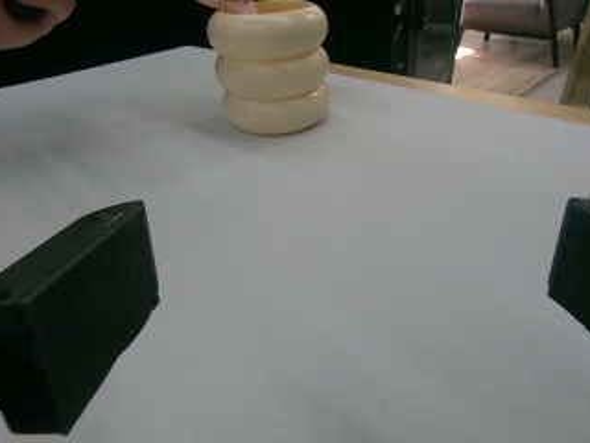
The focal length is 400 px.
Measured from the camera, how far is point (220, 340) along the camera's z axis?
182mm

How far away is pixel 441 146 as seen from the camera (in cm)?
32.4

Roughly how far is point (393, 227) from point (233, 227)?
9.9 centimetres

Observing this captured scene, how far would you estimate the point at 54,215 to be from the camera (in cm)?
28.3

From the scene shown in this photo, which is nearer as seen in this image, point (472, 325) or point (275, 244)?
point (472, 325)

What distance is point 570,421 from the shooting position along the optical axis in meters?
0.136

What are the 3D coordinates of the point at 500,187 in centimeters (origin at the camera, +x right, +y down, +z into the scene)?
(14.2, -2.4, 26.6)

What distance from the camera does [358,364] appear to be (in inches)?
6.49

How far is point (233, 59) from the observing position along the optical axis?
1.101 ft

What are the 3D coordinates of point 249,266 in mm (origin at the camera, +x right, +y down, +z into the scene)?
(-24, 25, 222)

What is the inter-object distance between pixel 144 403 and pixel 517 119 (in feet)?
1.224

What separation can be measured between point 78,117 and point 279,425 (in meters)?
0.414

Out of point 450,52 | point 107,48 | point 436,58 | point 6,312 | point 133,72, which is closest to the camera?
point 6,312

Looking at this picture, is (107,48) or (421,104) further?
(107,48)

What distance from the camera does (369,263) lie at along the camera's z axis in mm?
216

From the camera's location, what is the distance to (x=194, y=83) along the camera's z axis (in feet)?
1.707

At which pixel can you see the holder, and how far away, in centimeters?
[273,71], 32.7 centimeters
